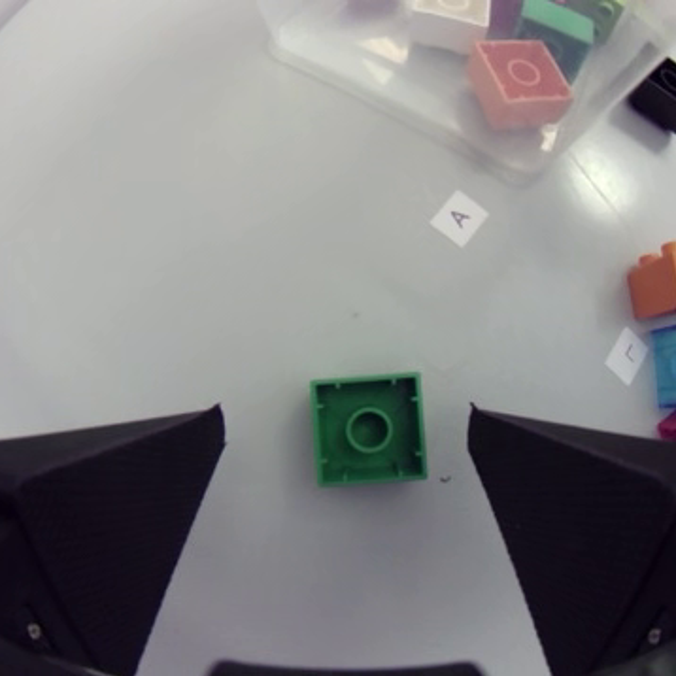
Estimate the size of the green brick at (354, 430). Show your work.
Physical size ≈ 3.1 cm
Edges: (315, 433), (422, 425)
Size in the image = √((422 − 315)² + (433 − 425)²) = 107 px
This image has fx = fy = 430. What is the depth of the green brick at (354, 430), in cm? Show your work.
Distance = focal length × physical size ÷ size in the image = 430 × 3.1 ÷ 107 = 12.5 cm
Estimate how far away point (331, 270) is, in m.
0.150
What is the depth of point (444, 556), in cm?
13.0
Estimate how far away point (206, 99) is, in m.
0.168
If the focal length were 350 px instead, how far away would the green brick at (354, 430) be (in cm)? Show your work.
Distance = focal length × physical size ÷ size in the image = 350 × 3.1 ÷ 107 = 10.1 cm
